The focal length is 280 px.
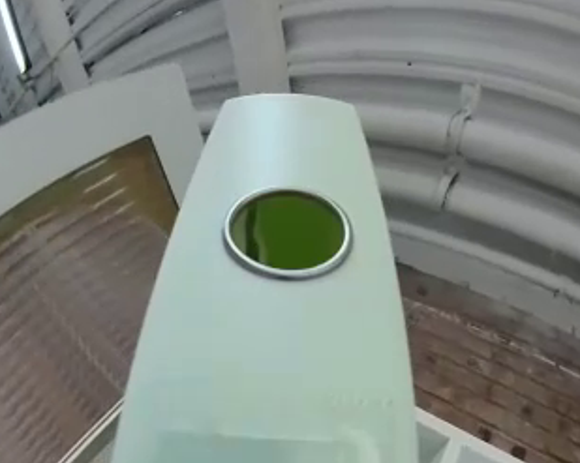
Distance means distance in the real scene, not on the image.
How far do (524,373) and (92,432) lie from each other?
86.1 centimetres

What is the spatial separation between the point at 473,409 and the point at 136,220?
2.318 feet

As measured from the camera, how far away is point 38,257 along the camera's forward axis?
150 millimetres

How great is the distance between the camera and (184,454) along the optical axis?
0.152 ft

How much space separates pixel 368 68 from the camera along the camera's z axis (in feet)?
3.38

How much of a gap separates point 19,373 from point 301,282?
0.22m

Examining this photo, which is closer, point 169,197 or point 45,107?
point 45,107

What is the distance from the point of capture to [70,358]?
167 millimetres

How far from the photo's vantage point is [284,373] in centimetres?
6.2

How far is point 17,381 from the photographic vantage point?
0.13 m

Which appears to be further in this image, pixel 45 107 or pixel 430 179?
pixel 430 179

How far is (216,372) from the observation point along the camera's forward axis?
6.1cm

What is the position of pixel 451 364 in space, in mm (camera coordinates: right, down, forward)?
(398, 295, 582)

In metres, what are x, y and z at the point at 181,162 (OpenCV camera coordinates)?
(-0.087, -0.060, 0.231)

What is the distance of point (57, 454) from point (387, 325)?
0.922 ft

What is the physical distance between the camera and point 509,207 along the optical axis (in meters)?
0.61

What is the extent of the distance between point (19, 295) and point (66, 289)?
3.3cm

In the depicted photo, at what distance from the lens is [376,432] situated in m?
0.05

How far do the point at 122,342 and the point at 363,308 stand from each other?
0.22m

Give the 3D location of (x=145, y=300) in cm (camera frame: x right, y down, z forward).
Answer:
(-12.3, 5.4, 21.9)

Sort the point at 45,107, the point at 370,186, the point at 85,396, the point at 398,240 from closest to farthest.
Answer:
the point at 370,186
the point at 45,107
the point at 85,396
the point at 398,240

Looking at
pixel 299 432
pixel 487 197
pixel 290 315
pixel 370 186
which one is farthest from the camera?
pixel 487 197

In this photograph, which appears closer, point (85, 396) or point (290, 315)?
point (290, 315)
